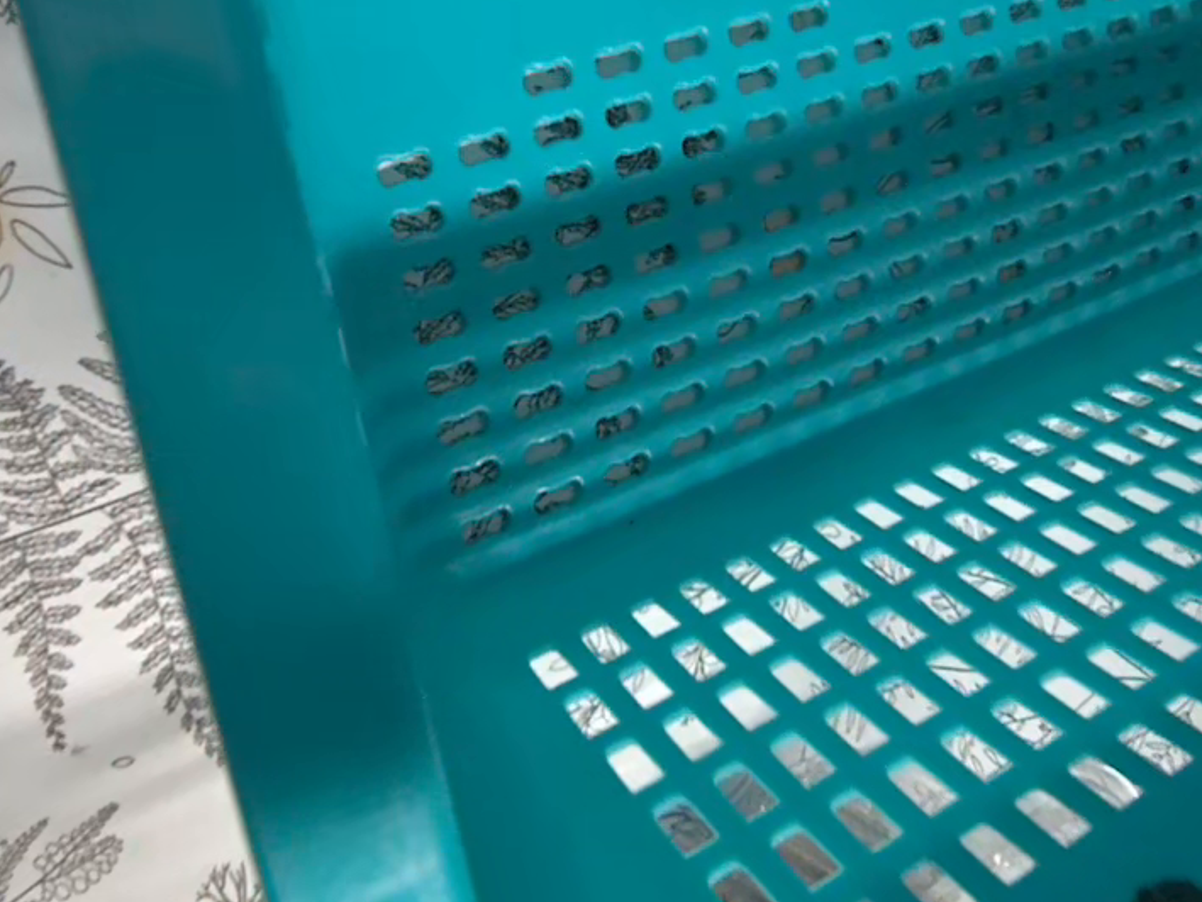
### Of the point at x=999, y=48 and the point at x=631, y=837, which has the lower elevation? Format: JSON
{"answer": "point at x=999, y=48"}

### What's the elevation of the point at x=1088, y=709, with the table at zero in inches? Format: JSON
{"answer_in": 3.1}

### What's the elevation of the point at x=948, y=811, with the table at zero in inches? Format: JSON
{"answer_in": 3.2}

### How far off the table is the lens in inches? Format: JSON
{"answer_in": 7.7}

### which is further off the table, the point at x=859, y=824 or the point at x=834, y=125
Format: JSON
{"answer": "point at x=859, y=824"}

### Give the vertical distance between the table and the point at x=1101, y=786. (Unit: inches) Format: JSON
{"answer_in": 3.5}

